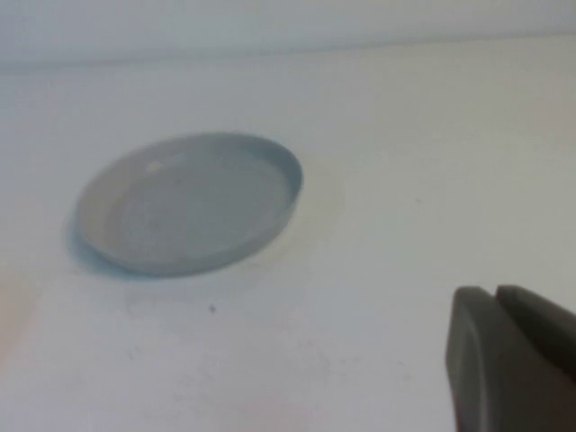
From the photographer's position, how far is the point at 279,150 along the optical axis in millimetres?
429

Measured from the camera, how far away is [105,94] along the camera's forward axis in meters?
0.59

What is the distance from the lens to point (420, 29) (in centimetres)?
61.0

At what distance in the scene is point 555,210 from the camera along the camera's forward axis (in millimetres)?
364

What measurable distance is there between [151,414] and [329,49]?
48.6 cm

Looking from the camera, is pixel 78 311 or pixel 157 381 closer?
pixel 157 381

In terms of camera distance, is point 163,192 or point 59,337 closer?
point 59,337

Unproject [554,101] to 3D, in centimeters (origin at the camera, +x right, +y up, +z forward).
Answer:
(24.2, 10.7, 48.2)

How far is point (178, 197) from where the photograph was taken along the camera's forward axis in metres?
0.41

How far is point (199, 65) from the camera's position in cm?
63.1

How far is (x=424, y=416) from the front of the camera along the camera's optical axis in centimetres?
25.5

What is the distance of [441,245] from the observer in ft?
1.14

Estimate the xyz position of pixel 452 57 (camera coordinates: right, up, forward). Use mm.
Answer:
(182, 175, 579)

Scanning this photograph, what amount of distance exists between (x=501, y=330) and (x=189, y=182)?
0.35m

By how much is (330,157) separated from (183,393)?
235mm

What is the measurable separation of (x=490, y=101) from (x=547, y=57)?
121 mm

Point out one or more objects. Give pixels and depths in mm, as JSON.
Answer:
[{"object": "grey-blue plate", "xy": [184, 202], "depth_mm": 406}]

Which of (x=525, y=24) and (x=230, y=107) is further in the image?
(x=525, y=24)
